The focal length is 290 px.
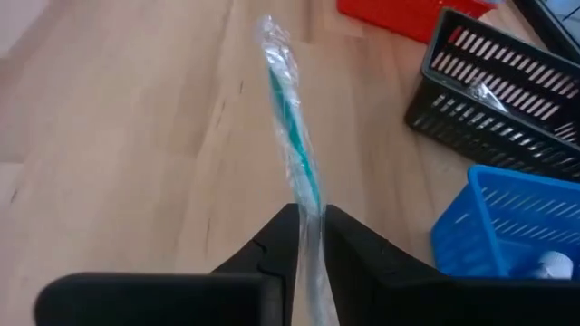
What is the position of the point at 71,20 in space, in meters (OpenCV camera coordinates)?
(-0.168, -0.113, 0.226)

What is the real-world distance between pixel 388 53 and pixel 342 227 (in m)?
0.254

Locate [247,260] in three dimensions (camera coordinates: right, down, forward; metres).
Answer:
(-0.009, 0.020, 0.064)

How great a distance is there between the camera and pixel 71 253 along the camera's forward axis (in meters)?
0.142

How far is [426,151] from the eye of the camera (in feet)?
0.742

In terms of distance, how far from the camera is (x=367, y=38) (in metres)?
0.294

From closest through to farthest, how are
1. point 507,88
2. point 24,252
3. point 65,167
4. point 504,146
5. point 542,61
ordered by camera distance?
point 24,252, point 65,167, point 504,146, point 542,61, point 507,88

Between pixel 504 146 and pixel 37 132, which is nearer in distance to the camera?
pixel 37 132

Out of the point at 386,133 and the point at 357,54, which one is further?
the point at 357,54

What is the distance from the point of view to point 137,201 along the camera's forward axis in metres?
0.162

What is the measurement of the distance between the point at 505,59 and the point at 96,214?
1.071 feet

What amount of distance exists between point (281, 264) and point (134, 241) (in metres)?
0.118

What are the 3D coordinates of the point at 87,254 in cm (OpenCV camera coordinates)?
(-9.8, 4.4, 14.3)

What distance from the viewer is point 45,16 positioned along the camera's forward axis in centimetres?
22.3

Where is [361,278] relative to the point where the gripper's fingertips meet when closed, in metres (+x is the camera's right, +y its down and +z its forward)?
(0.006, 0.007, -0.043)

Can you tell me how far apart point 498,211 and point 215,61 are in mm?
222

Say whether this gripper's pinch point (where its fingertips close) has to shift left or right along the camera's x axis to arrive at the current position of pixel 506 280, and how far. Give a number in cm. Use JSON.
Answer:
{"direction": "right", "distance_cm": 1.6}

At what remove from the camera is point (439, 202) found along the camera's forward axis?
202mm

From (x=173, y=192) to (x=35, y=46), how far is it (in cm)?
15.4

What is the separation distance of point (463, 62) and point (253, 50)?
0.191m

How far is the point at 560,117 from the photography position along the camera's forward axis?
0.260 m

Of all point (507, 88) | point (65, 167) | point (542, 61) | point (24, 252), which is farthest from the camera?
point (507, 88)

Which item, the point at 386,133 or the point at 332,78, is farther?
the point at 332,78

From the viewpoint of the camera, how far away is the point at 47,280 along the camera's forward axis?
13.4cm

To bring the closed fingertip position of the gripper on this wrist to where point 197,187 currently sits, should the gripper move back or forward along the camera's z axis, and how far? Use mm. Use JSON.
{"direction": "forward", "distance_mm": 64}

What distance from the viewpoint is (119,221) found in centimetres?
15.4

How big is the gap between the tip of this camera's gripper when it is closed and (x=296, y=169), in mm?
19
